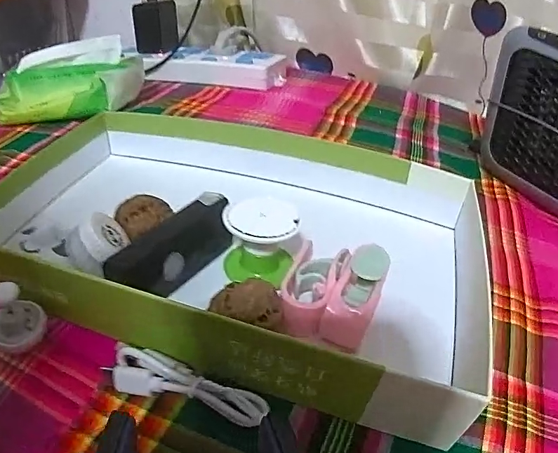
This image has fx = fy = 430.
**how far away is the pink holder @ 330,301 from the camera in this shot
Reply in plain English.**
The z-distance from the camera to the pink holder @ 330,301 is 16 cm.

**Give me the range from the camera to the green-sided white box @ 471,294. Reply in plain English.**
From where the picture was taken, the green-sided white box @ 471,294 is about 18 cm away.

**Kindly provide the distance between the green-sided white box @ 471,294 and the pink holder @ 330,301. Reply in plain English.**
A string stretched from the green-sided white box @ 471,294 to the pink holder @ 330,301 would measure 7 cm.

